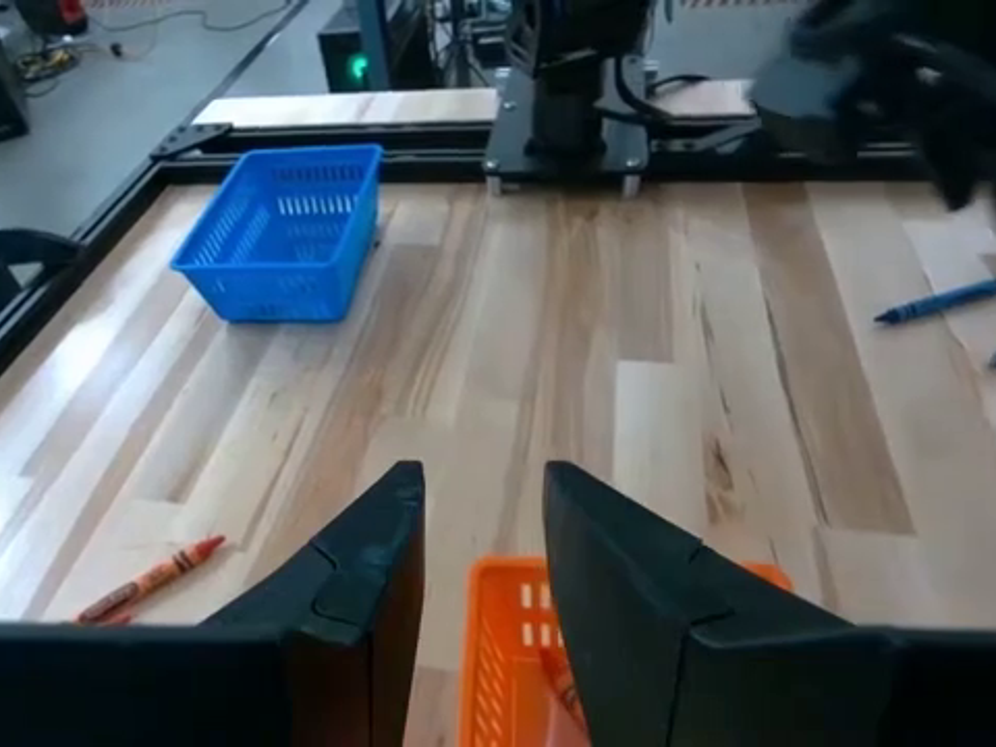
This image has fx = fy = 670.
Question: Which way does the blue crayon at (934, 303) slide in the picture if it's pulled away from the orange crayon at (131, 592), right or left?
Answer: Right

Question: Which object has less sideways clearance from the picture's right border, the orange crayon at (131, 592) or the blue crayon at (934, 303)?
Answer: The blue crayon

